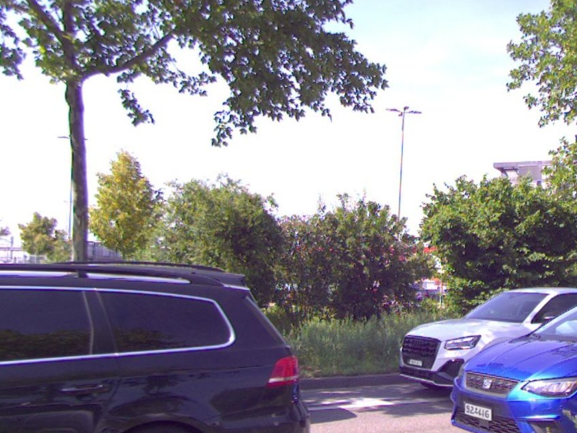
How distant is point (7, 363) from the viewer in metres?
3.71

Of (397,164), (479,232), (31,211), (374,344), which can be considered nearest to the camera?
(374,344)

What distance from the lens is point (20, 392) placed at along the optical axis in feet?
11.8

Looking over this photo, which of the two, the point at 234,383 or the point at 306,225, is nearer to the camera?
the point at 234,383

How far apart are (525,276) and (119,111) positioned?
13.5 m

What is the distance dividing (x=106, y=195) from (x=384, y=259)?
10.2m

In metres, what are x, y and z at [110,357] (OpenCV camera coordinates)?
(-0.98, 0.76, 3.97)

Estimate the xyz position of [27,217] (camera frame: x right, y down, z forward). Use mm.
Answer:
(-16674, 265, 48025)

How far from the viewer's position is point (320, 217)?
2085 centimetres

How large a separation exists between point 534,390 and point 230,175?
13.9m

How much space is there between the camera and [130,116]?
12.4 m

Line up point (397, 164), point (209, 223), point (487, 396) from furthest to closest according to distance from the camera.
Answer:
1. point (397, 164)
2. point (209, 223)
3. point (487, 396)

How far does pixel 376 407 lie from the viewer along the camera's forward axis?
26.3ft

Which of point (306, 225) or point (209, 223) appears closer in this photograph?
point (209, 223)

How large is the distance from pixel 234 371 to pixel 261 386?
212 millimetres

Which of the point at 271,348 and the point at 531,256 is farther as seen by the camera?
the point at 531,256

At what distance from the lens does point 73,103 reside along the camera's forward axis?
1095cm

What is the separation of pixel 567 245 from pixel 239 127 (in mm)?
15870

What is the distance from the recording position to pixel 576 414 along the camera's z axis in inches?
190

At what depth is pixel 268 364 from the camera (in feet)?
13.6

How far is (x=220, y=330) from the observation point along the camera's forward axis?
4.20 meters

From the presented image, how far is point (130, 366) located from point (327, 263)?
16.6 m

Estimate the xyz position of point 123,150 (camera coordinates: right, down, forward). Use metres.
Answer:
(-5.75, -2.21, 26.14)
